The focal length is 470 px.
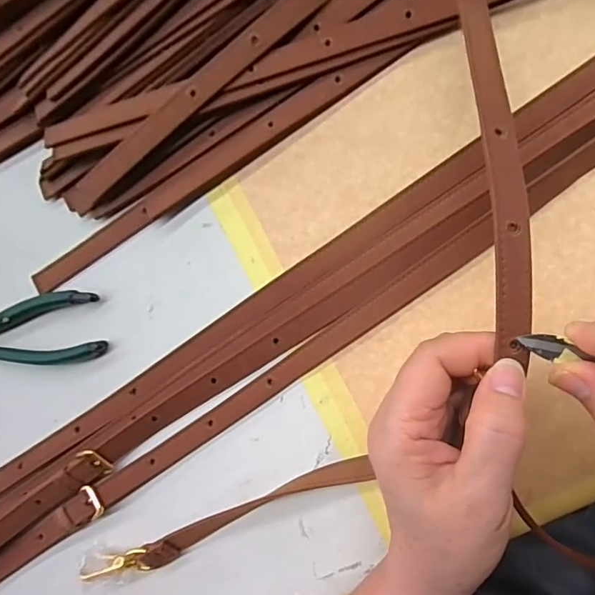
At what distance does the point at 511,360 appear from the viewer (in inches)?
7.22

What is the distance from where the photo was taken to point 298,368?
29.8 centimetres

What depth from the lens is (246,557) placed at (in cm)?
29.4

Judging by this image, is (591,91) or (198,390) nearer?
(591,91)

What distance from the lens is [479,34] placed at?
0.795 feet

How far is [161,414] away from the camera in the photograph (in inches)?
12.88

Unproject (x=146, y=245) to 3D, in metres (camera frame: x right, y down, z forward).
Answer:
(-0.096, -0.031, 0.348)

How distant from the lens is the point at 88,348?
0.342 meters

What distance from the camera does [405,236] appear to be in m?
0.282

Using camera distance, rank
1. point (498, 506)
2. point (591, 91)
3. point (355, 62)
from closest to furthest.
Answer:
point (498, 506)
point (591, 91)
point (355, 62)

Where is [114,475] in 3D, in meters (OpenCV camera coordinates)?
(-0.121, 0.124, 0.334)

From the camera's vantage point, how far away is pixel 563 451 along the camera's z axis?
0.752 ft

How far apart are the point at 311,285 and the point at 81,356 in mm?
163

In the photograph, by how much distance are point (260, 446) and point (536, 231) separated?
0.707 feet

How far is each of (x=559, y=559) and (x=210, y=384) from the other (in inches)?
14.28

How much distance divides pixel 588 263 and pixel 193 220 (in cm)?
24.9

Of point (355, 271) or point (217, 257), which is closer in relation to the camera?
point (355, 271)

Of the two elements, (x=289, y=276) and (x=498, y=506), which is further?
(x=289, y=276)

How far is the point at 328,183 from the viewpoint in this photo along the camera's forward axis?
12.16 inches

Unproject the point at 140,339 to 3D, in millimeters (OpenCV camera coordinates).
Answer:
(-103, 33, 347)

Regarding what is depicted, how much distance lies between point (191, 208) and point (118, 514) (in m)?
0.214

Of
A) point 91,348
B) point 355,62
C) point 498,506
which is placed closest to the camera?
point 498,506

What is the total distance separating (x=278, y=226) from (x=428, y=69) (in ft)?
0.431
